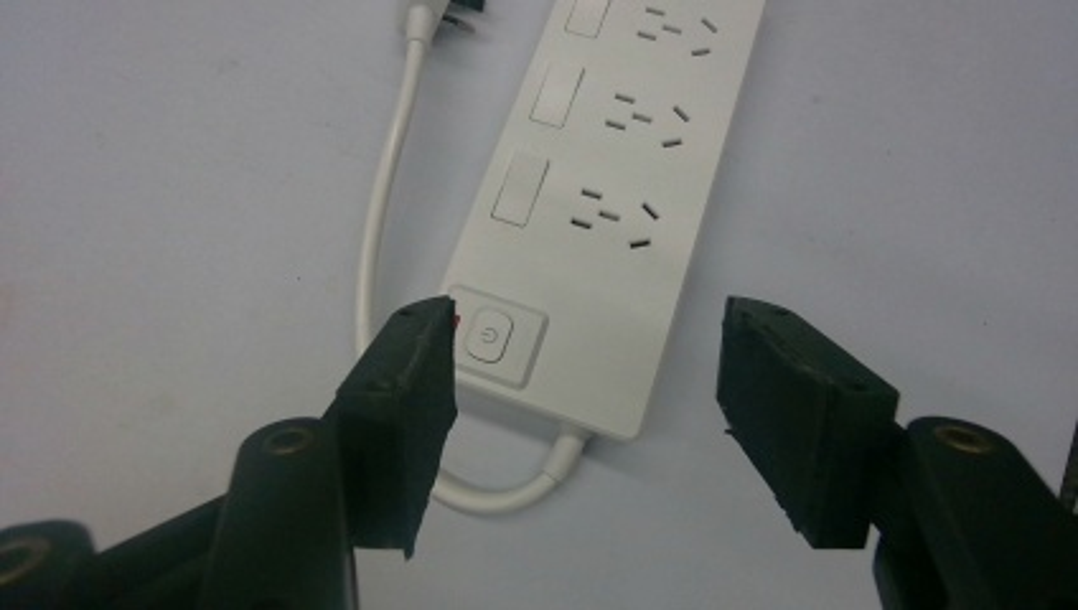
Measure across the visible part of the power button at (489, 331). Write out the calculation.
Physical size ≈ 1.7 cm
Endpoints: (483, 359), (494, 312)
Size in pixels = √((494 - 483)² + (359 - 312)²) = 48 px
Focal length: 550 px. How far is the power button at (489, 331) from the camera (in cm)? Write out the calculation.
Distance from the camera = focal length × physical size / size in pixels = 550 × 1.7 / 48 = 19.5 cm
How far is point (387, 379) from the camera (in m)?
0.072
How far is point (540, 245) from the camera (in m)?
0.205
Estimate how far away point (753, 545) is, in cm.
20.2
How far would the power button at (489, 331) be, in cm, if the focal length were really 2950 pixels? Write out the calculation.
Distance from the camera = focal length × physical size / size in pixels = 2950 × 1.7 / 48 = 104.5 cm
